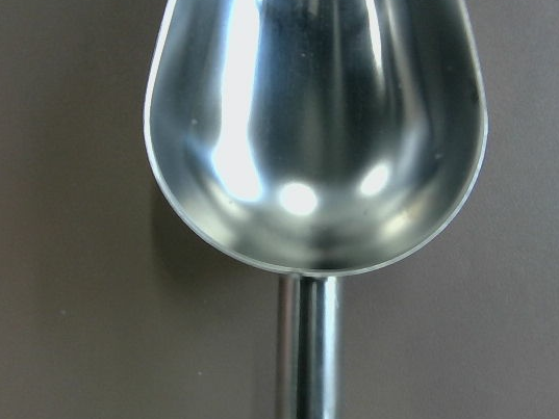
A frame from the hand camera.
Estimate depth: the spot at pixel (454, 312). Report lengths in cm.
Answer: 17.8cm
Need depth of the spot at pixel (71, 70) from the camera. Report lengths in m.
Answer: 0.178m
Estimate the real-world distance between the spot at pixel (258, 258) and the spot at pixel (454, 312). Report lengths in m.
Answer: 0.089m
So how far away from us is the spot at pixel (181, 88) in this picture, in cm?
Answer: 14.3cm
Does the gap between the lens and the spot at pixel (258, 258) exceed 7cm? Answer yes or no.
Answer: Yes
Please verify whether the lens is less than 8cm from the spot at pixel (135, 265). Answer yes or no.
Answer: No
